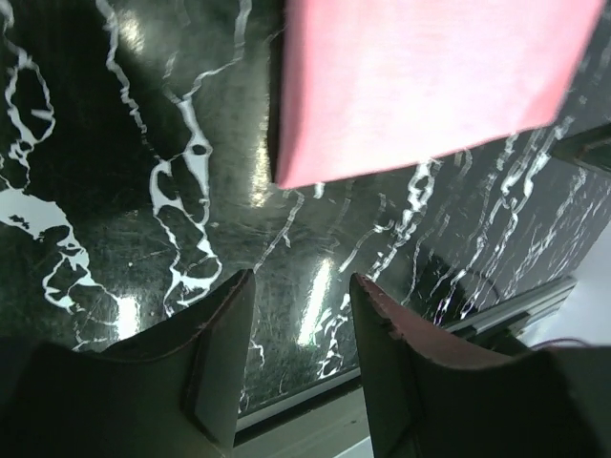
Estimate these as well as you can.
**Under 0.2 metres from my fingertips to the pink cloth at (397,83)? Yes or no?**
Yes.

